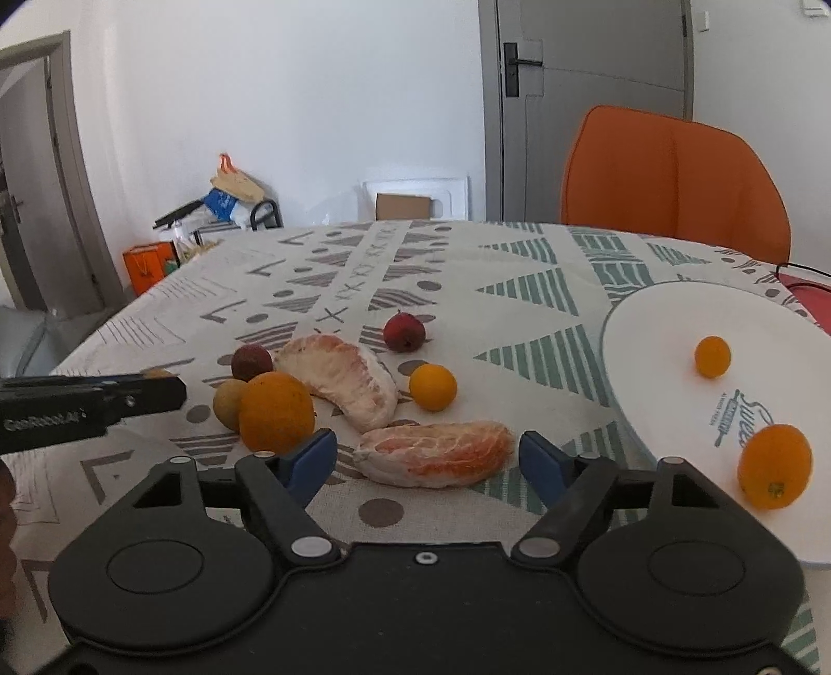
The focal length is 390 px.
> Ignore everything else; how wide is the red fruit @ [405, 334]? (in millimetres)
24 mm
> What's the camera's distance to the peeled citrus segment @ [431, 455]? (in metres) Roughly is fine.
0.15 m
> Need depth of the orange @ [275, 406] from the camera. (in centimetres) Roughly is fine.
16 cm
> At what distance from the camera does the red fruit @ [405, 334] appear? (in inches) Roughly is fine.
9 in
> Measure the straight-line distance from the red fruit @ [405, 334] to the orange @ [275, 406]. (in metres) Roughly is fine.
0.09 m
